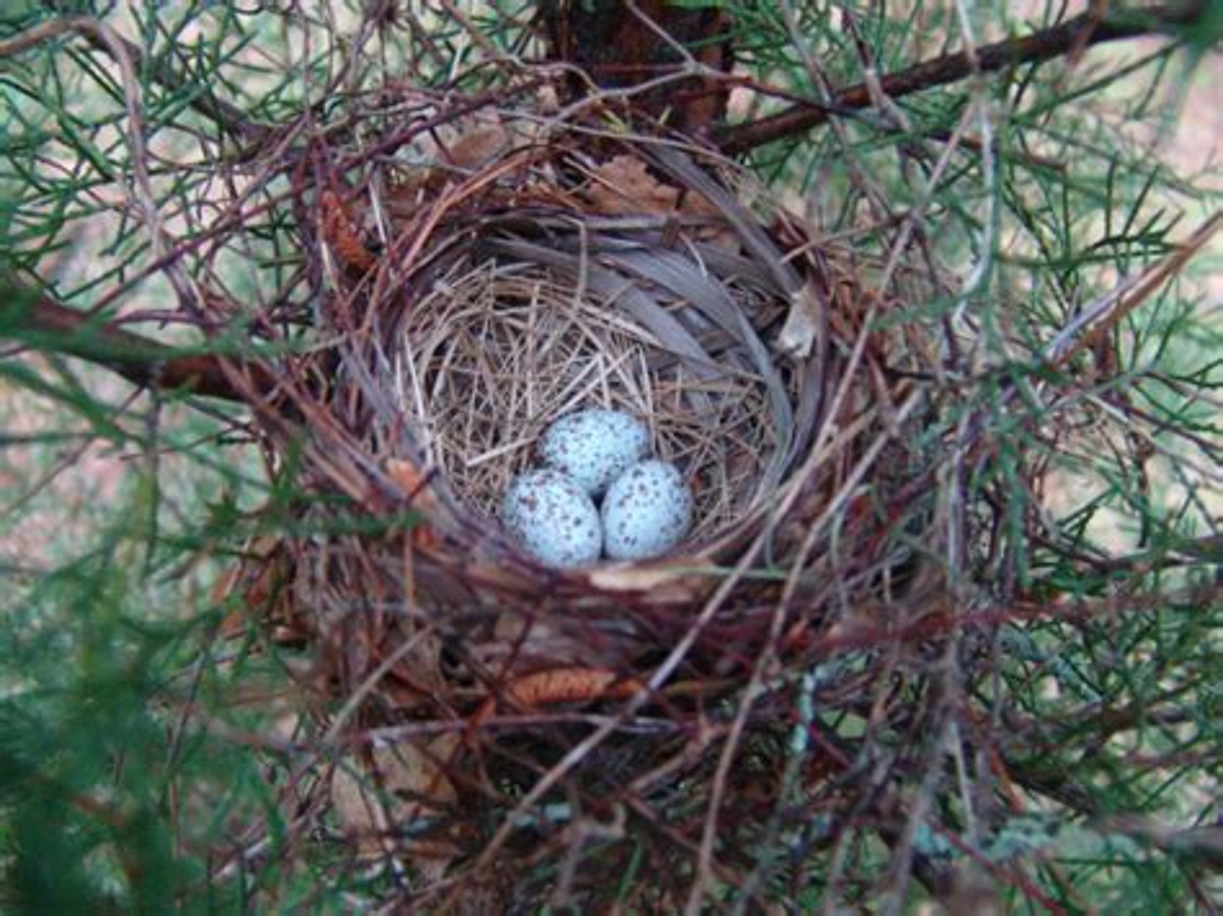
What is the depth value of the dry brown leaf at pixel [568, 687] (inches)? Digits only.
15
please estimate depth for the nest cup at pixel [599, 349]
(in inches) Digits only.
19
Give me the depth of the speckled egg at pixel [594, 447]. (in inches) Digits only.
19
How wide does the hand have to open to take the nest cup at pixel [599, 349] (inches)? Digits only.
4
